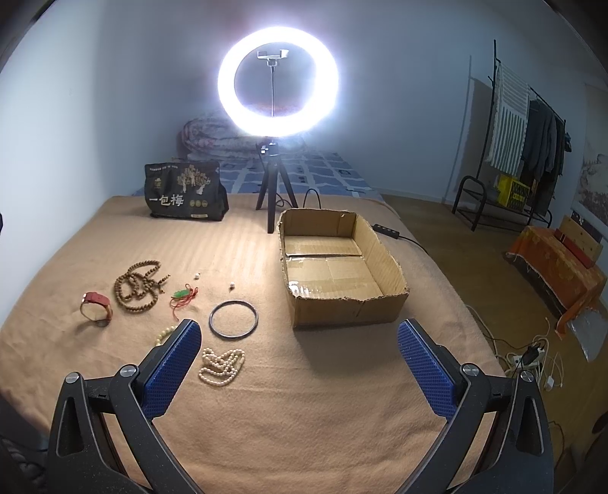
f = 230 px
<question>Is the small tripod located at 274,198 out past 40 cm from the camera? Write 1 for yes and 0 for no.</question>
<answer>1</answer>
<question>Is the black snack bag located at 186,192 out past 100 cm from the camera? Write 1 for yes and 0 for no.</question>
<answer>0</answer>
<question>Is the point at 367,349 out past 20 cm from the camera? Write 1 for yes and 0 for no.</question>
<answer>1</answer>
